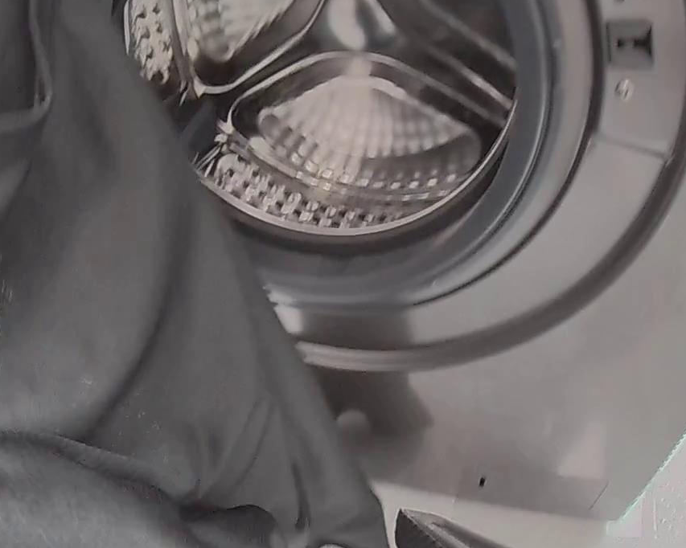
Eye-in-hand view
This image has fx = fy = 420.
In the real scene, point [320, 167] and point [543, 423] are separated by 15.9 inches, point to point.
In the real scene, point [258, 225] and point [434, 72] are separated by 10.7 inches, point to point.
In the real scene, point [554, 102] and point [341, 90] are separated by 14.1 inches, point to point.
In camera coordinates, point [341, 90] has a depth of 20.0 inches.
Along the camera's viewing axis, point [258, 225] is 15.0 inches out.
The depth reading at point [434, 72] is 18.3 inches.
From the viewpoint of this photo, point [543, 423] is 13.1 inches away.
